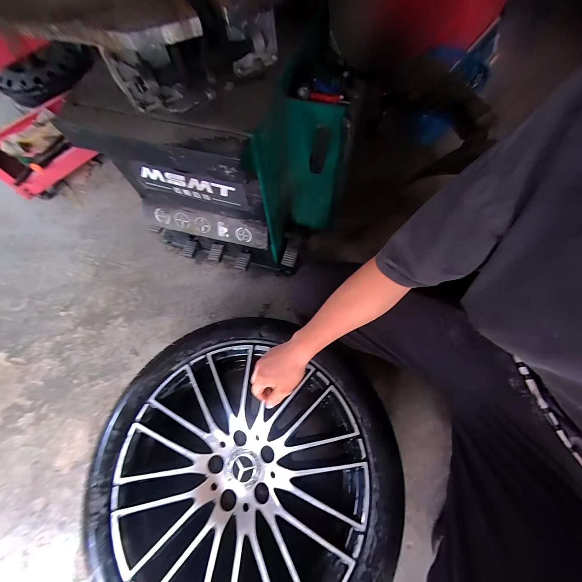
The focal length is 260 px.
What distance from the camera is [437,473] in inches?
25.35

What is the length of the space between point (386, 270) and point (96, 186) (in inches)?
45.27

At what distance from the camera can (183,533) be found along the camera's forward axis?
1.513 ft

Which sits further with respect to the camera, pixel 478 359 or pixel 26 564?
pixel 26 564

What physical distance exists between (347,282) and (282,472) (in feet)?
1.282

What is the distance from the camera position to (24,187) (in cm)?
87.6

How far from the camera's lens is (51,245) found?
91.9 cm

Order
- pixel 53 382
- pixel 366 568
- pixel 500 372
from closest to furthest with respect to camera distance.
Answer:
pixel 500 372 → pixel 366 568 → pixel 53 382

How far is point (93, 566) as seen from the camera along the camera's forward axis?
44.6 cm

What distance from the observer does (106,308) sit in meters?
0.836

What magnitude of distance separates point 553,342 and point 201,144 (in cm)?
54.5

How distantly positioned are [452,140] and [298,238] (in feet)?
2.346

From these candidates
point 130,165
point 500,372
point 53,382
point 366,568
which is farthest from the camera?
point 53,382

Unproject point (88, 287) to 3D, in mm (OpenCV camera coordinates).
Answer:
(-679, -12, 859)

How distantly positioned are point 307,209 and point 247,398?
1.778 feet

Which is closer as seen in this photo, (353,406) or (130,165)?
(353,406)

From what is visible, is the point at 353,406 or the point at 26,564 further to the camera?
the point at 26,564

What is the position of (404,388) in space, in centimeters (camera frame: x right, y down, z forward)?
(32.7, 28.1, 73.8)

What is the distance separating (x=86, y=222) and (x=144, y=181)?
1.681 ft

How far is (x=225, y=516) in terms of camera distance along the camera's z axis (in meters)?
0.474

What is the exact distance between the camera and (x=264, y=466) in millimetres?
512

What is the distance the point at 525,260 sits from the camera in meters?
0.266

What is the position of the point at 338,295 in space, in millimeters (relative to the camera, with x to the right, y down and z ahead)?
(79, 8, 428)
